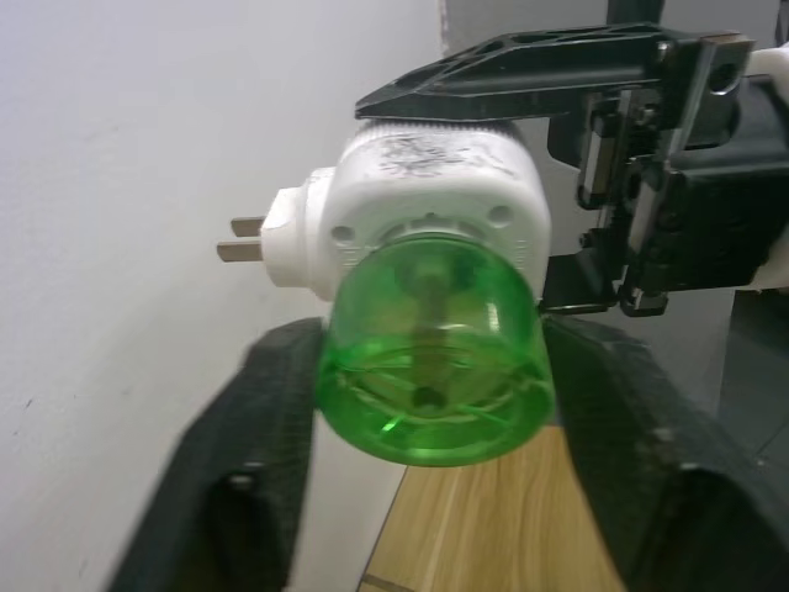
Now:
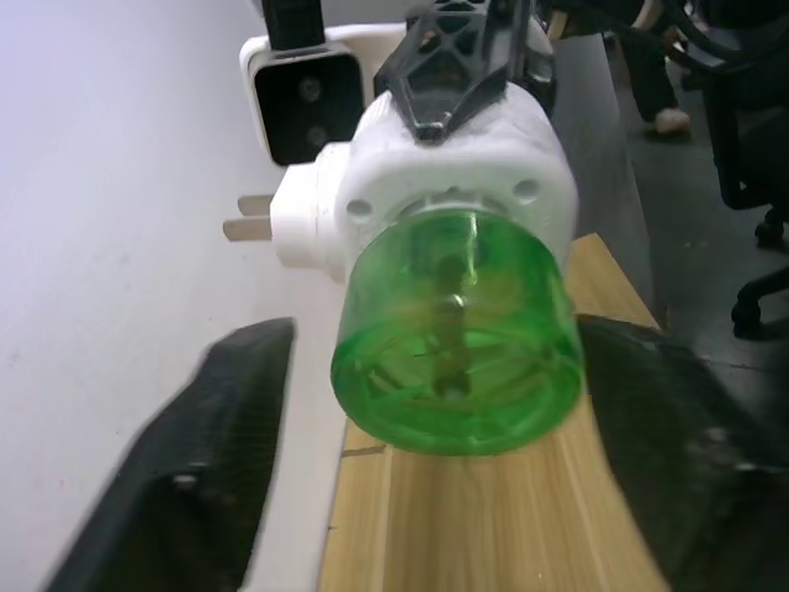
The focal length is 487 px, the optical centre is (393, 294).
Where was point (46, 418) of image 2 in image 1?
[67, 452]
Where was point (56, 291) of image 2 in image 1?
[137, 304]
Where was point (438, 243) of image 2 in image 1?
moved
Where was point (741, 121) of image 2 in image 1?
out of view
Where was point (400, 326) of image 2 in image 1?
moved
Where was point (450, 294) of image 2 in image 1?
moved
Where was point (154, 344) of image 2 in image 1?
[202, 389]
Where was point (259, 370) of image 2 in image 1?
on the gripper
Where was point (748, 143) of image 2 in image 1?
out of view
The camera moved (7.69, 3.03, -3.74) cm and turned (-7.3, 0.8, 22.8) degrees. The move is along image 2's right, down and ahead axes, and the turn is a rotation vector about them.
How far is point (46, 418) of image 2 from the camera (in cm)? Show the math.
In image 1: (67, 452)
Lens distortion: small
With the camera's turn undone = (67, 452) rotated by (7.3, -0.8, -22.8) degrees = (145, 497)
Parallax in x = 145 − 46 = 99 px
Pixels from centre = 145 − 393 = -248 px
Depth = (focal length × move right − pixels from centre × move ahead) / parallax = (487 × 7.69 − (-248) × (-3.74)) / 99 = (3745.03 − 927.52) / 99 = 2817.51 / 99 = 28.5 cm
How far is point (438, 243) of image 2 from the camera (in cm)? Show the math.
In image 1: it moved, so can't triangulate
Depth ≈ 8.8 cm
